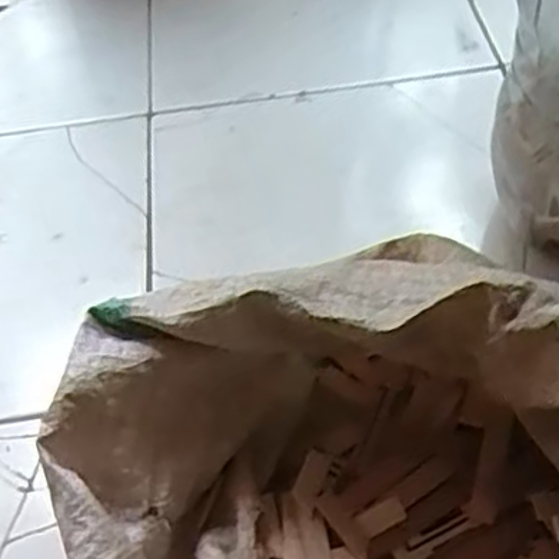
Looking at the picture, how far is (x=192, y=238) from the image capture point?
86.3 centimetres

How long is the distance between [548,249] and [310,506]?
34.1 centimetres

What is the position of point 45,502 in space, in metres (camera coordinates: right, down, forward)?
(-0.178, 0.170, 0.663)

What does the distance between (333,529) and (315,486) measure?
0.103ft

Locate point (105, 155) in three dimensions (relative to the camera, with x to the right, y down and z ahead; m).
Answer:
(-0.181, -0.128, 0.931)

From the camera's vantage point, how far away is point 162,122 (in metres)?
0.962

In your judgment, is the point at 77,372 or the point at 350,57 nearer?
the point at 77,372

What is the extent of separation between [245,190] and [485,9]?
1.489 ft

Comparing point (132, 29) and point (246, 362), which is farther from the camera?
point (132, 29)

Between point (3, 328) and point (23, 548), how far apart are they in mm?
226

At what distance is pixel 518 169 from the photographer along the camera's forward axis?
2.420 feet

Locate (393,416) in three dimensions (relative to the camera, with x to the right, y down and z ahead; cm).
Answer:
(8.8, 10.6, 66.3)

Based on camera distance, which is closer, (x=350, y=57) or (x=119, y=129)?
(x=119, y=129)

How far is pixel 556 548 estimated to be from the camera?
562mm

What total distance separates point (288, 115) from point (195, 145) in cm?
10.8

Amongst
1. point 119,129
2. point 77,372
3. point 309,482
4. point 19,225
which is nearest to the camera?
point 77,372

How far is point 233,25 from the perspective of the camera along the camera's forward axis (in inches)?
44.00

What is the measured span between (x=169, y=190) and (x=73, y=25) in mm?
327

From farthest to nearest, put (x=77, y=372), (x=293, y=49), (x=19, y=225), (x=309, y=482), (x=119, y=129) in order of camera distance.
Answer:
(x=293, y=49) → (x=119, y=129) → (x=19, y=225) → (x=309, y=482) → (x=77, y=372)

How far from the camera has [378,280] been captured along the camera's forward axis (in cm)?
56.9

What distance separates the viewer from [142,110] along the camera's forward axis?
3.303 feet

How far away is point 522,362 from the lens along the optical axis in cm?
51.9

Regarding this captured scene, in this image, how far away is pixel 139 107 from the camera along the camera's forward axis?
1.002m
